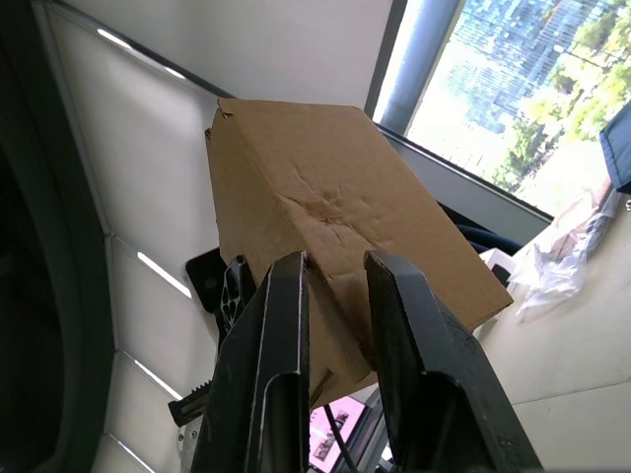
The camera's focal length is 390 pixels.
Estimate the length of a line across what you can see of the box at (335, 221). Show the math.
Physical size ≈ 7.4 cm
Edge pixels: (251, 272), (413, 174)
Apparent size = √((413 − 251)² + (272 − 174)²) = 189 px
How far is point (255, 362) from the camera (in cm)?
6.4
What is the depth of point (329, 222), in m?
0.116
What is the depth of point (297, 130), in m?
0.140
